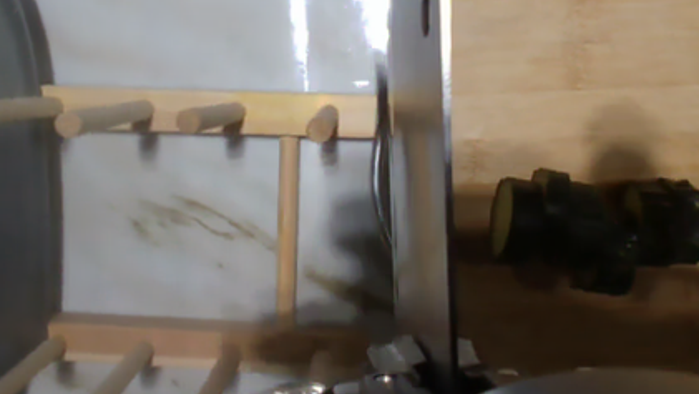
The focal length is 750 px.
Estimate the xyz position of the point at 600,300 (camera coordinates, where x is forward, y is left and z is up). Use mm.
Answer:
(349, -112, -46)

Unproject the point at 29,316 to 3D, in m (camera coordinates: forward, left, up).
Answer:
(0.333, 0.145, -0.054)

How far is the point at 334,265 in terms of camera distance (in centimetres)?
36.4

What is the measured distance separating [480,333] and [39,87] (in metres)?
0.230

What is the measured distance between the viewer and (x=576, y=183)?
1.047 feet

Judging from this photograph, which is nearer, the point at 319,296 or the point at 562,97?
the point at 562,97

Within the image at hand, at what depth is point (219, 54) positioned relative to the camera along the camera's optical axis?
1.150 feet

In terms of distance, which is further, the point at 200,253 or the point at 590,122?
the point at 200,253

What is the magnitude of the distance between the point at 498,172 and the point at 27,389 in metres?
0.255

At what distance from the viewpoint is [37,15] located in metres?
0.348

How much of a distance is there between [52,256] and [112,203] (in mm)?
38

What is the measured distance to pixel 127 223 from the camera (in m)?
0.361

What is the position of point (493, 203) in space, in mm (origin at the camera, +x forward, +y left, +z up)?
(342, -64, -3)

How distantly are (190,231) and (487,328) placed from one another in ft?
0.483

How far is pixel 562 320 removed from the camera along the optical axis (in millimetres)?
350

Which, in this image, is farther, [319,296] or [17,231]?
[319,296]

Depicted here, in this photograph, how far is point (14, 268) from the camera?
1.066ft

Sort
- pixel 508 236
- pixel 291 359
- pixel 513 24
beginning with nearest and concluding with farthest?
1. pixel 508 236
2. pixel 513 24
3. pixel 291 359

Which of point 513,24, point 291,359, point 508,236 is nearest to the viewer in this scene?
point 508,236

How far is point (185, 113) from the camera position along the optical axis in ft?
0.797

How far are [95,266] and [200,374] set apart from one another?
0.245 ft

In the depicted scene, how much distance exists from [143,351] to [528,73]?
213mm

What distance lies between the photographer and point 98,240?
0.362 m
